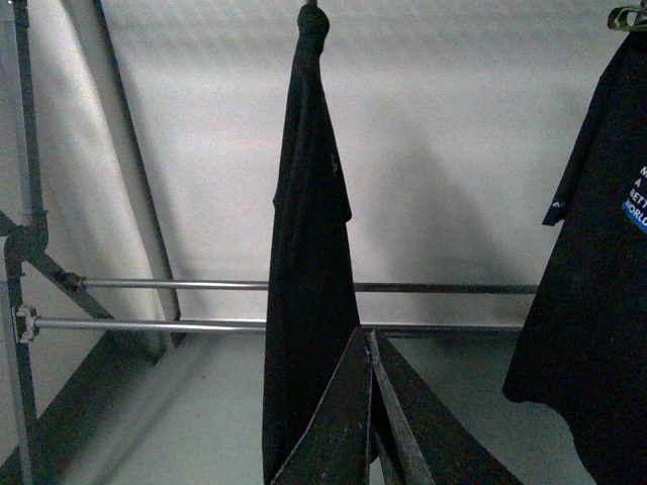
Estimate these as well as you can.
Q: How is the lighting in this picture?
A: The light is uneven, with a bright pale wall behind, soft shadows, and darker corners around the edges.
Q: For the log: distance between the point at (7, 288) and the point at pixel (596, 283)? A rough figure will do.
A: 116 cm.
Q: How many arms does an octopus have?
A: An octopus has eight arms.
Q: What is the distance between the camera and the point at pixel (596, 283)? A rough figure will do.
A: 72 cm.
Q: From the camera's point of view, which is nearer: the point at (140, 262) or the point at (550, 309)?
A: The point at (550, 309).
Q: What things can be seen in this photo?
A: There are two hanging pieces of black clothing, horizontal metal rails, a metal frame on the left, a pale wall and floor, and dark pointed gripper fingers at the bottom.
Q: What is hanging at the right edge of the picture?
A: It is a black garment, which looks like a shirt, with white and blue printing on it.
Q: Say how much deeper the point at (7, 288) sits than the point at (431, 408). A rough figure will do.
A: 77 cm.
